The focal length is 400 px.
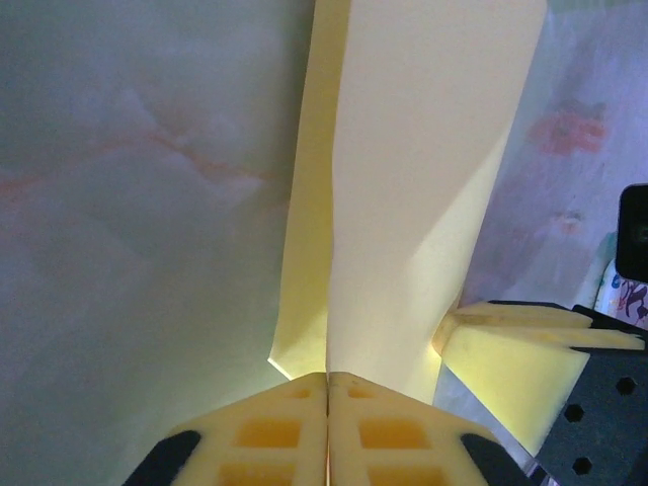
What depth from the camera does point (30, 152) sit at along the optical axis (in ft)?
0.178

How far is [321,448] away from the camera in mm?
61

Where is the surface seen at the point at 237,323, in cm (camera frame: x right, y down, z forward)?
(-1.9, 1.8, 8.7)

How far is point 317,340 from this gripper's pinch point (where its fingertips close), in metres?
0.007

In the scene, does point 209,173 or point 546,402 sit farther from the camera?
point 546,402

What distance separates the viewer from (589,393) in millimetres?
119

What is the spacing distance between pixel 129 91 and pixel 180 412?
0.063 metres

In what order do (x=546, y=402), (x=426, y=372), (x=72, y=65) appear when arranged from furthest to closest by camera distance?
1. (x=426, y=372)
2. (x=546, y=402)
3. (x=72, y=65)

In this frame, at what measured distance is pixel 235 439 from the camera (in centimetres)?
6.4

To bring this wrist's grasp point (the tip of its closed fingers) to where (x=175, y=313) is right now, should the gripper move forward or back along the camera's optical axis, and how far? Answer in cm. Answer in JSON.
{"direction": "back", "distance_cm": 1.9}

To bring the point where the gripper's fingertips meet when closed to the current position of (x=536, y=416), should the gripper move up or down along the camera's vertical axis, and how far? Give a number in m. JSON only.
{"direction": "down", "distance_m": 0.024}

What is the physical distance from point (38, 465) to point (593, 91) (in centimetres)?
29.1

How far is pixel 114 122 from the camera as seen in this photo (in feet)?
0.198

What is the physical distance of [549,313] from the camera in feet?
0.541

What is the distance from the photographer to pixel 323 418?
2.72 inches

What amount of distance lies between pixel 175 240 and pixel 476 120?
0.109 meters

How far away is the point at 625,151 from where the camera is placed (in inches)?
13.21

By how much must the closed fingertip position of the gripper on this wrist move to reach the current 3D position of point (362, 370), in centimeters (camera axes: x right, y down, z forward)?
(1.1, 1.0, 3.0)

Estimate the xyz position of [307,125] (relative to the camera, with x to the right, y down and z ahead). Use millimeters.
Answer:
(-4, -25, 86)

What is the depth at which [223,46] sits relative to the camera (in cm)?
6.9

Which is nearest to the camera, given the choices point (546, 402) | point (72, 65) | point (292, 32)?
point (72, 65)

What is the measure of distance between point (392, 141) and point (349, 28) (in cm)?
3.1

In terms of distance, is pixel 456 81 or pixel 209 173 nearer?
pixel 209 173

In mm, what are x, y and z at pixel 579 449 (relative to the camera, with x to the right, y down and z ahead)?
(78, 63, 121)

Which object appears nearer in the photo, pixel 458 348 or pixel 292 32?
pixel 292 32

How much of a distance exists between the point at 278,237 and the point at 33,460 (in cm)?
5.8
